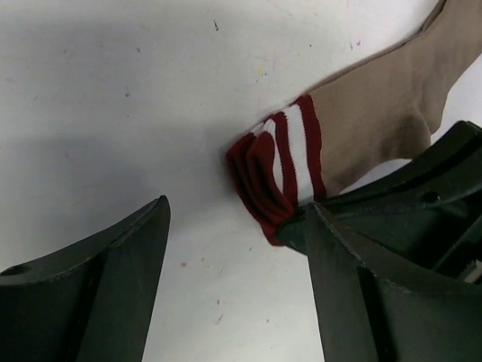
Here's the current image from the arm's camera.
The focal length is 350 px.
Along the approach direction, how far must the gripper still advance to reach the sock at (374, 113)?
About 4 inches.
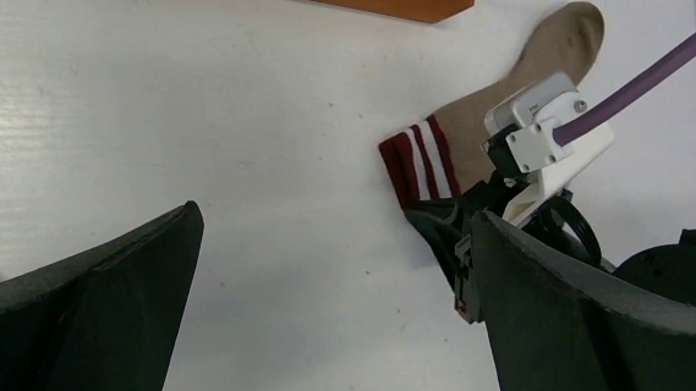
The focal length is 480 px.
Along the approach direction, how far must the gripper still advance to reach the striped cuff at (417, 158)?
About 6 inches.
